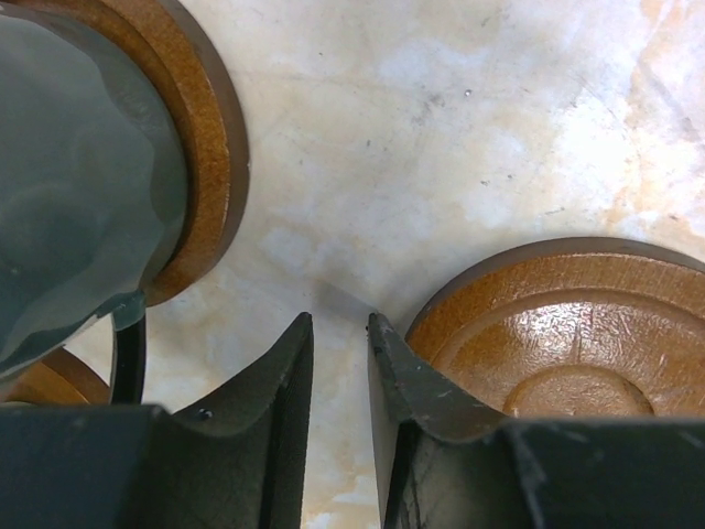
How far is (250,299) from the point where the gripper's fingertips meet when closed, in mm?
34

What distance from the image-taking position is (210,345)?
0.173 metres

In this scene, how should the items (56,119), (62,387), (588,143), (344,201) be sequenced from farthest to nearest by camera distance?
1. (62,387)
2. (344,201)
3. (588,143)
4. (56,119)

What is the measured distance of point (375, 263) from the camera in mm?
144

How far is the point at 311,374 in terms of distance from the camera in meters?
0.130

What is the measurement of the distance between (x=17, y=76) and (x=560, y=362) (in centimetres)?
14.3

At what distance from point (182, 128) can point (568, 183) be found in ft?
0.338

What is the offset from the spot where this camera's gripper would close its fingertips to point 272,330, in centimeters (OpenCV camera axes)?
(-2.4, 0.3, 1.4)

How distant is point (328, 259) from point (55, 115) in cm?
8.0

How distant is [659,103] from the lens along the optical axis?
11.0 centimetres

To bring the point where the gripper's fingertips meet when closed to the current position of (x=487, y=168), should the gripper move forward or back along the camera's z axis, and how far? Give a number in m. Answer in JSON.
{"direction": "back", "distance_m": 0.024}

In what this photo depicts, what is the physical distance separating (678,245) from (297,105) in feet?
0.345

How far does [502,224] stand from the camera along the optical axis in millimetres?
130

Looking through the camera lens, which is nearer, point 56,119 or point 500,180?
point 56,119

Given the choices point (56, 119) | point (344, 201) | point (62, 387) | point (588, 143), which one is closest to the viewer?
point (56, 119)

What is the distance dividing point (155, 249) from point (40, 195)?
43 mm

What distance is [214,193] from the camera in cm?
13.6

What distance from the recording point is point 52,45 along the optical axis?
0.336 feet

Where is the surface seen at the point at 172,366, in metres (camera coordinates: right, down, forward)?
(-0.070, 0.040, 0.182)

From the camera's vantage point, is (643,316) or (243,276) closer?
(643,316)

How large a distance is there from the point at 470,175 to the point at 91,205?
9.2 cm

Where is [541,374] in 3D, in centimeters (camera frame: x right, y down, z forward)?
(5.3, 3.1, 13.4)

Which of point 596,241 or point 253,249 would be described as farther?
point 253,249

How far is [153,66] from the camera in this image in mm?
125

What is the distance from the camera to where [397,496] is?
76 mm

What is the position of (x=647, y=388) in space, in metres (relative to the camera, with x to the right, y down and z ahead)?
(0.079, 0.033, 0.128)

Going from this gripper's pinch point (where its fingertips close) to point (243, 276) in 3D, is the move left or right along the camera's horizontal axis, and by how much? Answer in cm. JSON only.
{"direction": "left", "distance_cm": 3.2}
